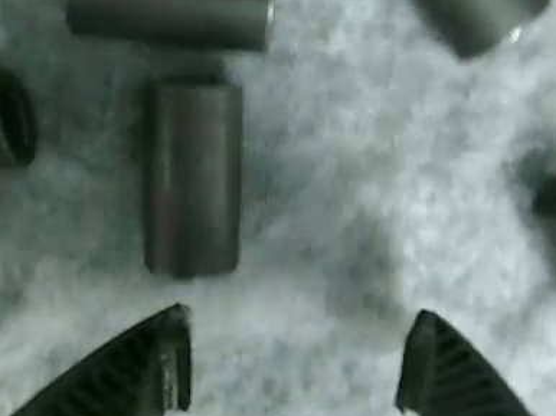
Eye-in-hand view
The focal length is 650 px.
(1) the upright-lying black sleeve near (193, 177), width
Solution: 2 centimeters
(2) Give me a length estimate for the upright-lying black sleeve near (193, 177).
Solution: 4 centimeters
